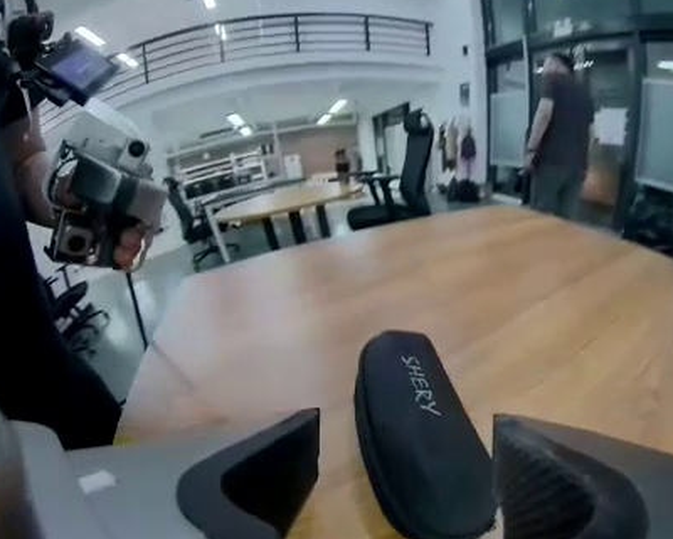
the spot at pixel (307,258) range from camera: 57.1 centimeters
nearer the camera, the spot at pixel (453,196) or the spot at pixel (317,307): the spot at pixel (317,307)
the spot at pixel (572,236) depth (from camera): 43.9 centimeters
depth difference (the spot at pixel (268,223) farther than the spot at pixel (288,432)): 156.2 centimeters
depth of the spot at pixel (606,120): 160.8 centimeters
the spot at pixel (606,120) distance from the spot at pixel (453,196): 235.3 centimeters
